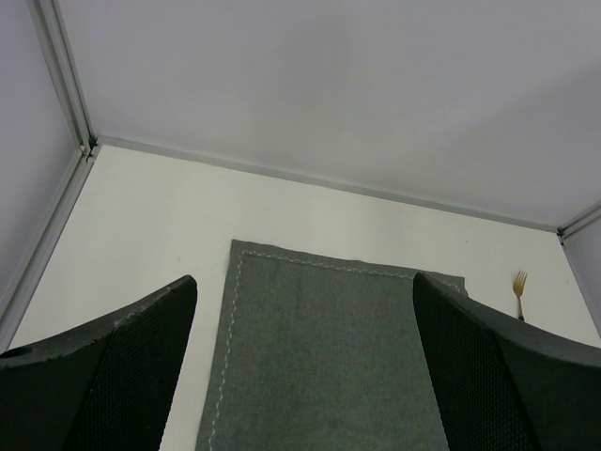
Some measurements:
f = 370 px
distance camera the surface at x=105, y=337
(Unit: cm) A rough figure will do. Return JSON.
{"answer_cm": 8}
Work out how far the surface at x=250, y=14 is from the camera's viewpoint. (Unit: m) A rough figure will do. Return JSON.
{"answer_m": 0.54}
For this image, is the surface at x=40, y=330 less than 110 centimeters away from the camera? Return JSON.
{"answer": true}
